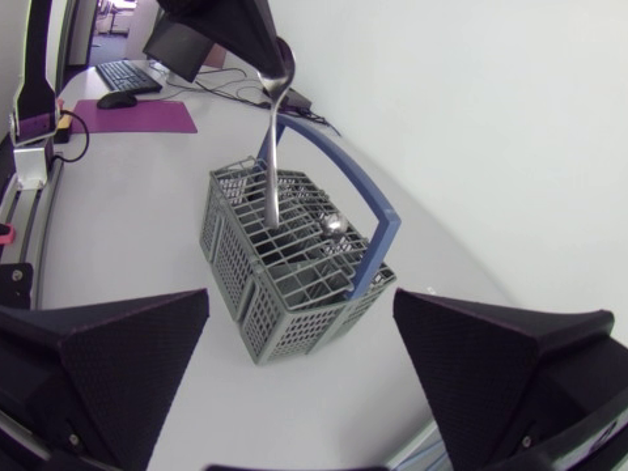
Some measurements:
The range from the camera to the surface at (504, 175) is 24.9 in.
The range from the camera to the surface at (97, 169) is 17.2 in.
The range from the camera to the surface at (160, 135) is 24.0 in.
